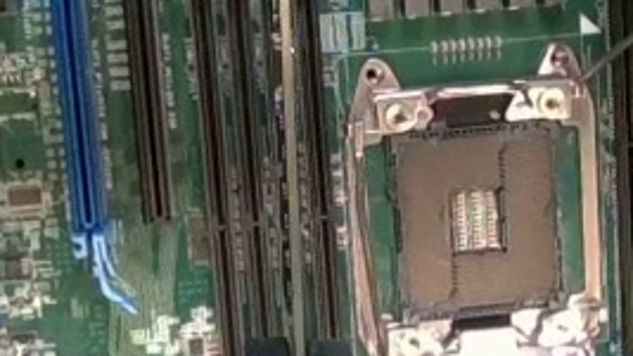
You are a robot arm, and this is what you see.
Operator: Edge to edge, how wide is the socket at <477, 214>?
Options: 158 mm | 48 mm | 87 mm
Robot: 48 mm
